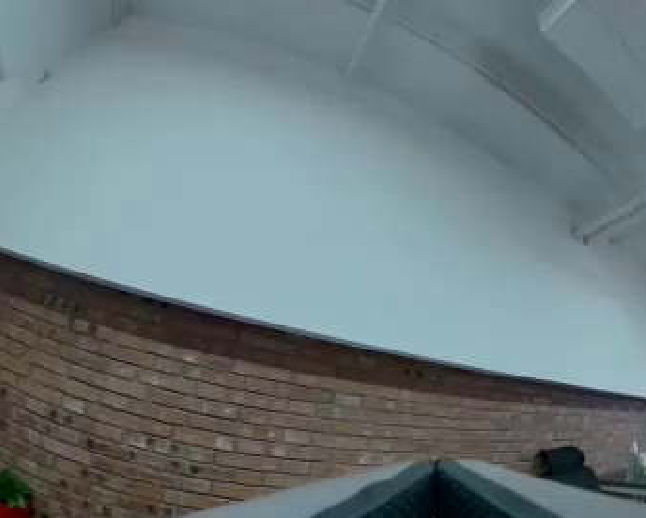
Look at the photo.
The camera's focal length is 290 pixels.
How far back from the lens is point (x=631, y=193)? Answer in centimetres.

164.3 centimetres

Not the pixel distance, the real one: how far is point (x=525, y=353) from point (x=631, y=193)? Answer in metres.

2.013 metres

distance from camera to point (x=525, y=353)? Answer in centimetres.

123.1 centimetres

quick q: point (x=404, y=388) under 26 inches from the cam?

Nope

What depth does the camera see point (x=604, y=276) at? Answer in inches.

68.9 inches

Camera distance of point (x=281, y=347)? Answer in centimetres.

118.2 centimetres

